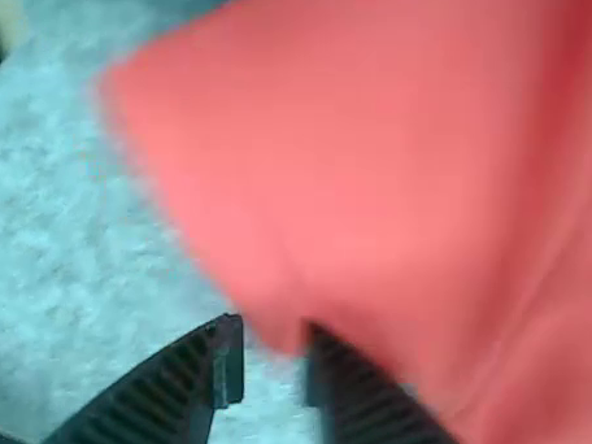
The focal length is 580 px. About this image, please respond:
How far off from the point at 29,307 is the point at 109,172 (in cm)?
5.7

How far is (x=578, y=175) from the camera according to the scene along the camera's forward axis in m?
0.140

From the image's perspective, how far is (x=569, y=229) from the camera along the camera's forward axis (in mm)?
144

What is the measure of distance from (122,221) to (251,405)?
0.254 ft

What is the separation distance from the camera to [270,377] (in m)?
0.185

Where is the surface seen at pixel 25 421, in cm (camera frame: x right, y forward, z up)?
(-9.6, 20.6, -7.1)

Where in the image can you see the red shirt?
(442, 186)

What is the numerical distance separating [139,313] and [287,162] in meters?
0.069

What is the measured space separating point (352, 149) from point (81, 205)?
74 millimetres

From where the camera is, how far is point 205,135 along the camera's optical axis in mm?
143

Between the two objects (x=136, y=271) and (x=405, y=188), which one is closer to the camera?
(x=405, y=188)

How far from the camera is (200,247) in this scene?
160 mm

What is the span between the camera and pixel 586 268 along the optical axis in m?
0.147

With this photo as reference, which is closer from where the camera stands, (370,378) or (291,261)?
(370,378)

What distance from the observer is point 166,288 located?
0.554ft

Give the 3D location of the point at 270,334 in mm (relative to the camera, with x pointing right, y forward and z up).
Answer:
(-7, 169, -33)

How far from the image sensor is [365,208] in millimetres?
144

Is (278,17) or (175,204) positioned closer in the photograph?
(278,17)
